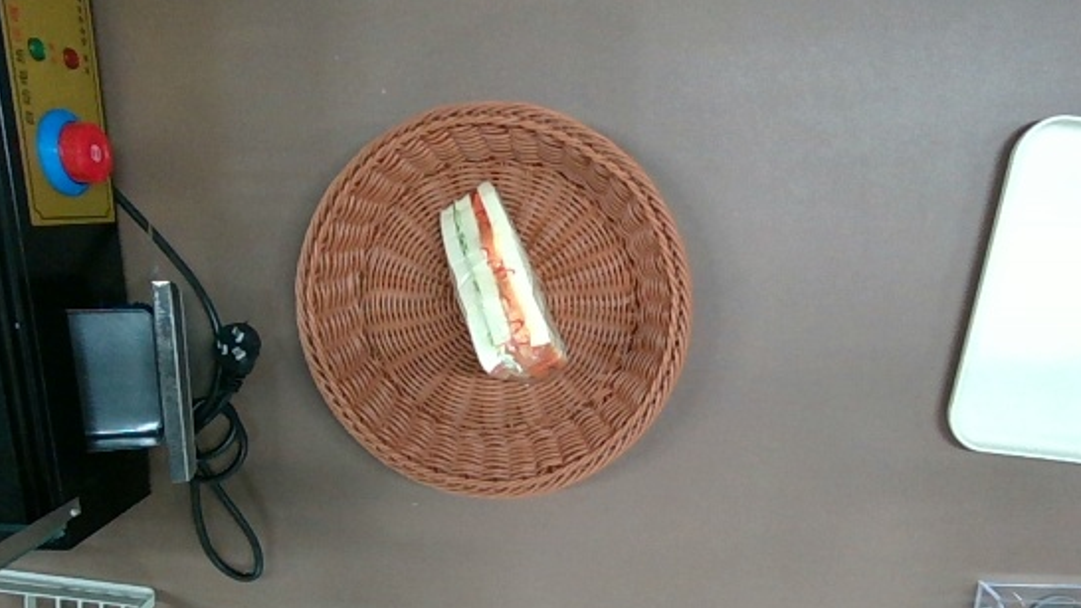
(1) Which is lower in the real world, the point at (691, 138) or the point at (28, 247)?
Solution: The point at (691, 138).
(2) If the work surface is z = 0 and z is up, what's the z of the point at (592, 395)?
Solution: 2.1 centimeters.
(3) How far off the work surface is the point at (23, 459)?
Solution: 13.3 centimeters.
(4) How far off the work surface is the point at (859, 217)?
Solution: 0.0 centimeters.
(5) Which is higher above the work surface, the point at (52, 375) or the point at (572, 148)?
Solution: The point at (52, 375).
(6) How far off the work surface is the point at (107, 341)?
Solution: 7.7 centimeters.
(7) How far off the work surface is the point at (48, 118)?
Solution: 9.1 centimeters.
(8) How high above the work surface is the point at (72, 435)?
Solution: 9.6 centimeters.
